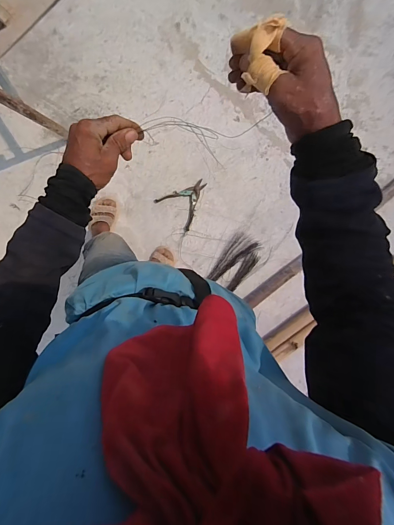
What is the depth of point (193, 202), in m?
1.333
